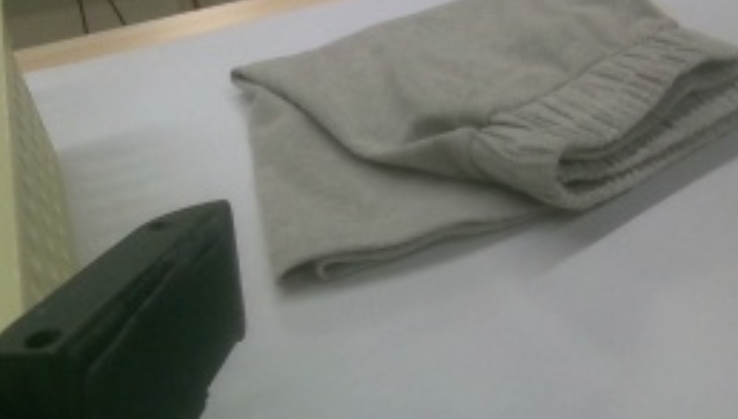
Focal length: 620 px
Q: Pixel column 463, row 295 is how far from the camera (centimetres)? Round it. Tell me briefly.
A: Pixel column 463, row 295 sits about 22cm away.
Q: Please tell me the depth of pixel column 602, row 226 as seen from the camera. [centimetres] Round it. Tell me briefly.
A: 24cm, roughly.
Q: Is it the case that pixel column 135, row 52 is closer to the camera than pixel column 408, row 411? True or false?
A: false
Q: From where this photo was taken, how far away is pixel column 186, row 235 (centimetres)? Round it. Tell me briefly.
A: Around 9cm.
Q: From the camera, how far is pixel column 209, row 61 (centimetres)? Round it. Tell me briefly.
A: Estimated at 39cm.
